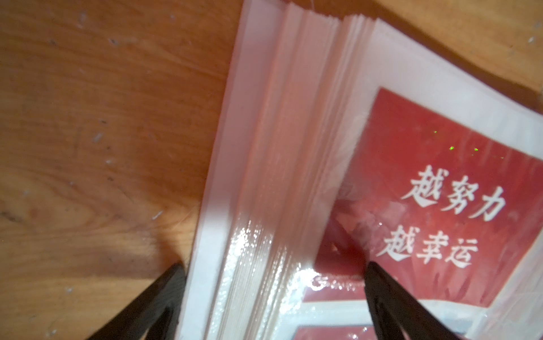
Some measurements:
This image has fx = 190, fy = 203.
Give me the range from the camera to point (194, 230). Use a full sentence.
The estimated depth of point (194, 230) from the camera is 9.0 cm.
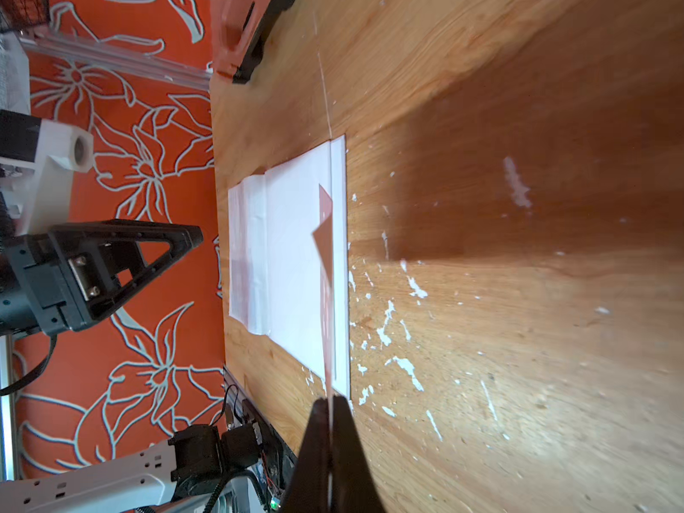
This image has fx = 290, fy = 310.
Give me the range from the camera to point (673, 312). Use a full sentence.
The estimated depth of point (673, 312) from the camera is 11.2 cm.
